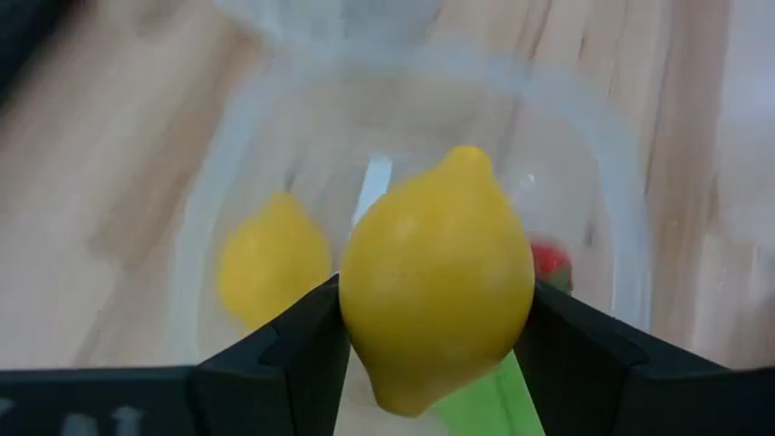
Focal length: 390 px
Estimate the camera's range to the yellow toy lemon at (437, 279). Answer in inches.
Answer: 3 inches
